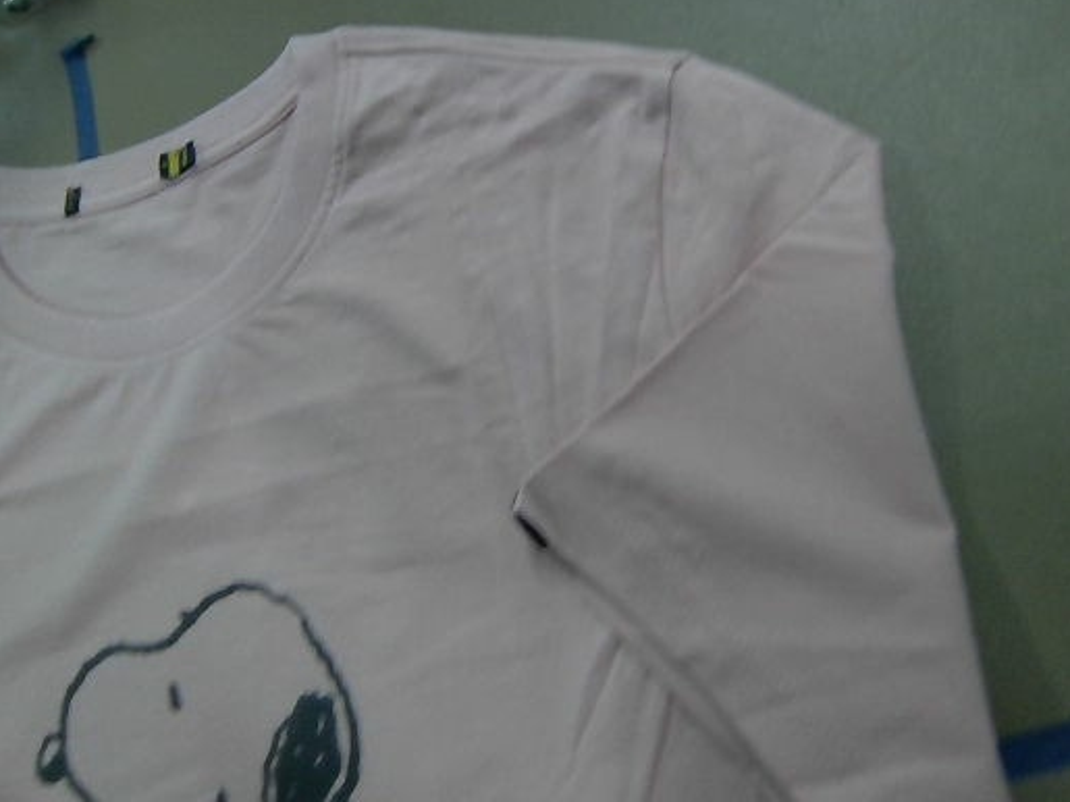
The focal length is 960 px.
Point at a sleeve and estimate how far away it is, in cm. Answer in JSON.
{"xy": [751, 510], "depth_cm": 26.8}
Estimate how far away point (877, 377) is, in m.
0.268
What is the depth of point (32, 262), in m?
0.383
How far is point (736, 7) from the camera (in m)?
0.316
